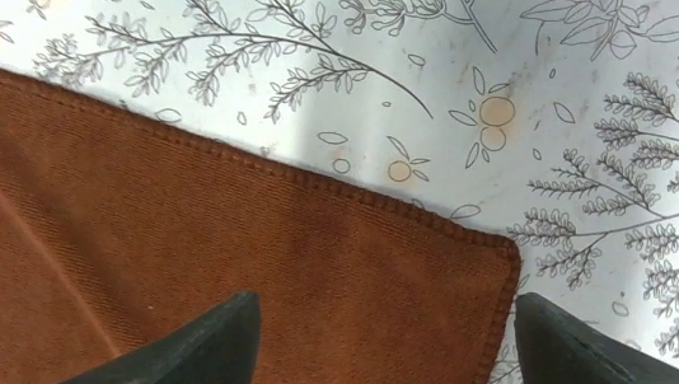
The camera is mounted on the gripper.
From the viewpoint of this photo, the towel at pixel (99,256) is 235 millimeters away.
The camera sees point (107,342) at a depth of 232 millimeters.
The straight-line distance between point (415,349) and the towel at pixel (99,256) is 135 millimeters.
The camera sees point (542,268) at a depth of 202 millimeters.
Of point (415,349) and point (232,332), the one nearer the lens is point (232,332).
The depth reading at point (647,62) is 194 millimeters.
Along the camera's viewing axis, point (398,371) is 213 millimeters out.
